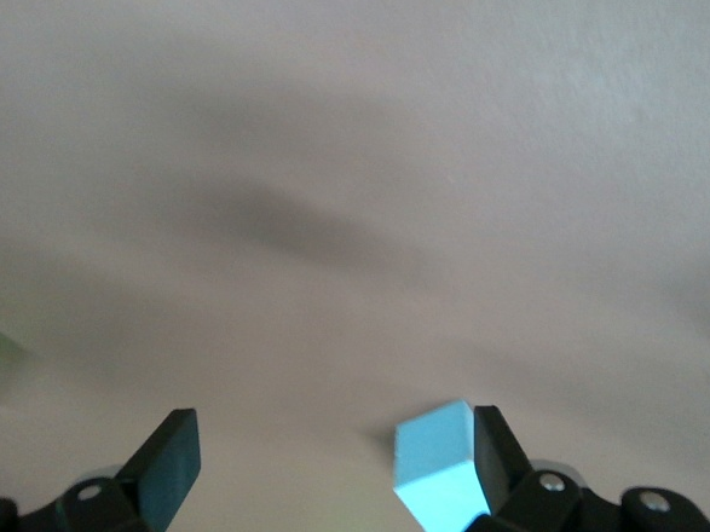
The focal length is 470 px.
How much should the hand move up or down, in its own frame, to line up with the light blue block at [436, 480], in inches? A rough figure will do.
4 in down

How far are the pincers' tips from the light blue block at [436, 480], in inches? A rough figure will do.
7 in

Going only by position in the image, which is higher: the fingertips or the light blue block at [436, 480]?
the fingertips

